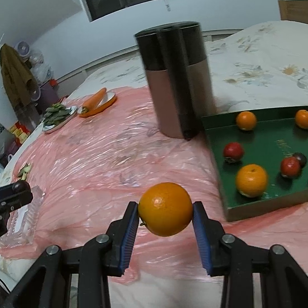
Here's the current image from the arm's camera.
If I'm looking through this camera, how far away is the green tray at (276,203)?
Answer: About 165 mm.
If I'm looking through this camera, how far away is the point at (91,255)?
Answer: About 64 mm.
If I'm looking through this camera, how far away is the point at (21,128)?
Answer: About 1629 mm.
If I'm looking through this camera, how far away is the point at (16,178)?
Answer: About 438 mm.
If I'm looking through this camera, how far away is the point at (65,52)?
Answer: About 1766 mm.
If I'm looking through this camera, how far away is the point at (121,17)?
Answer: About 1509 mm.
